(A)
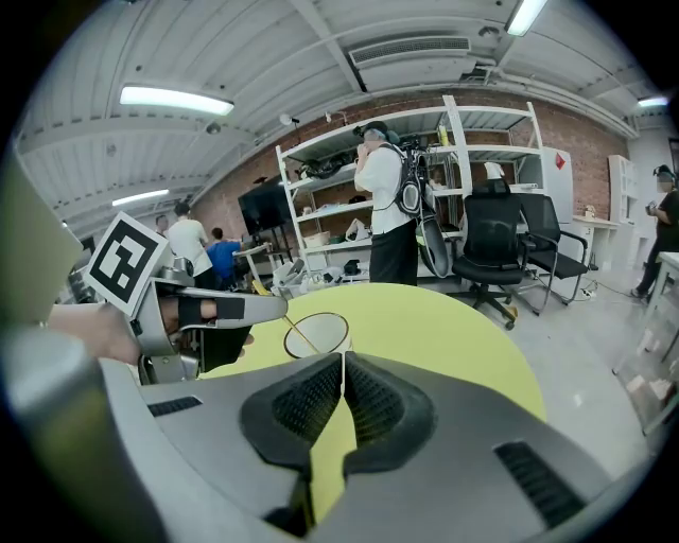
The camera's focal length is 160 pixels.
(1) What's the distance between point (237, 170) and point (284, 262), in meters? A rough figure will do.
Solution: 2.5 m
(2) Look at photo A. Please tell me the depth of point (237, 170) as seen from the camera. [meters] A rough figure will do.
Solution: 3.0 m
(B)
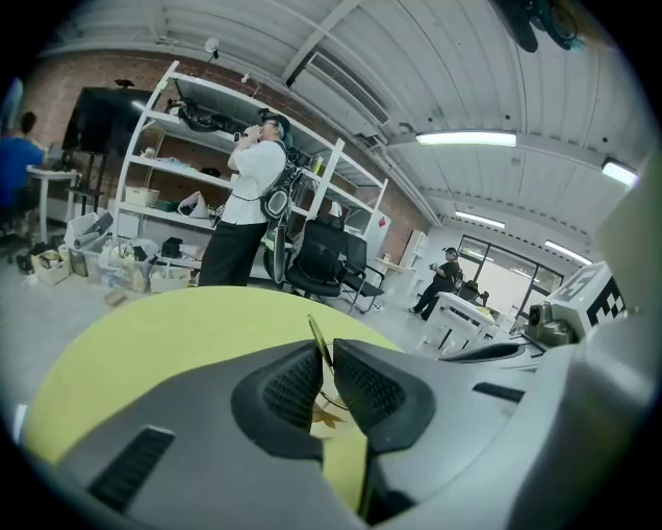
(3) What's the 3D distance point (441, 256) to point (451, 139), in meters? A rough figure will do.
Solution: 4.4 m
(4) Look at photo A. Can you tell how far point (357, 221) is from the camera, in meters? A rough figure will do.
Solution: 2.0 m
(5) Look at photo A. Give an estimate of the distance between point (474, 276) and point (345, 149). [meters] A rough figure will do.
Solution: 2.4 m
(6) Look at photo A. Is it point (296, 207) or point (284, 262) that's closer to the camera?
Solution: Point (296, 207)
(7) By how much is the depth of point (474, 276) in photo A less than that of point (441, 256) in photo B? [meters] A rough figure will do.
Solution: 3.8 m
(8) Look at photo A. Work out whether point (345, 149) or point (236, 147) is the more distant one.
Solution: Point (236, 147)
